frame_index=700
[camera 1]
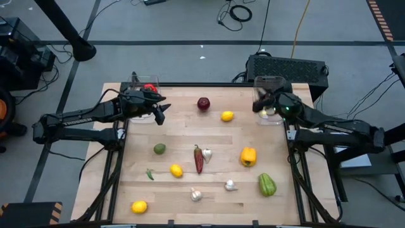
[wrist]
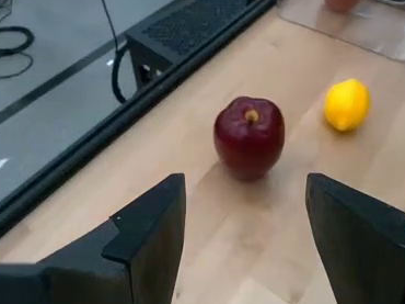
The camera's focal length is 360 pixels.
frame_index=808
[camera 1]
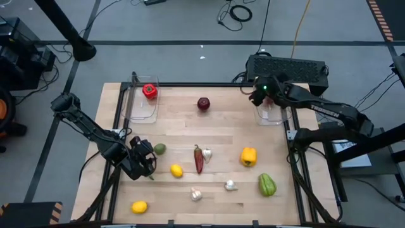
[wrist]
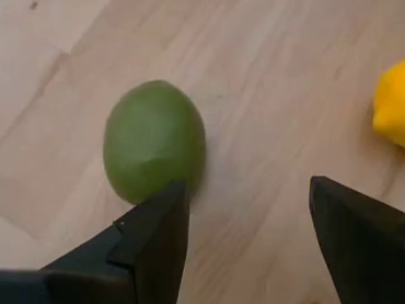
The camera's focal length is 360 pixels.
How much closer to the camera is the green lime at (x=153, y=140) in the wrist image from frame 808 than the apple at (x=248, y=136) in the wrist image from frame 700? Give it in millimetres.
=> 172
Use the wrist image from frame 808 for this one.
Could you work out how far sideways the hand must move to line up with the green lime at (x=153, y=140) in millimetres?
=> left by 36
